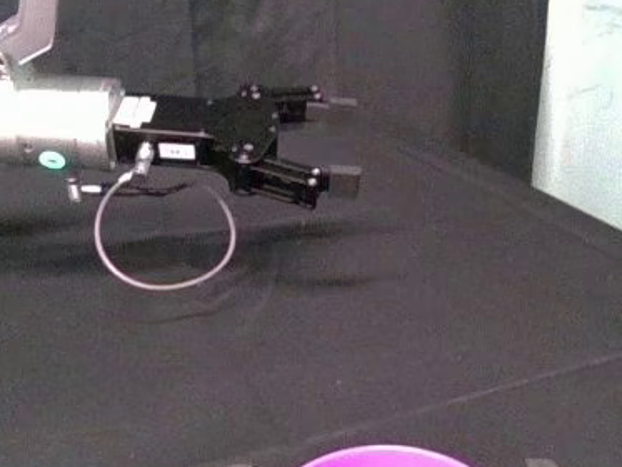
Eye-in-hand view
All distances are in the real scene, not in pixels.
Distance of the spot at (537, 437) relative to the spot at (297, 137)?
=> 0.604 metres.
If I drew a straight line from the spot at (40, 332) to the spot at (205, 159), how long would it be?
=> 0.147 metres.
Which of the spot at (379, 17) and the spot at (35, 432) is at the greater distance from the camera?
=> The spot at (379, 17).
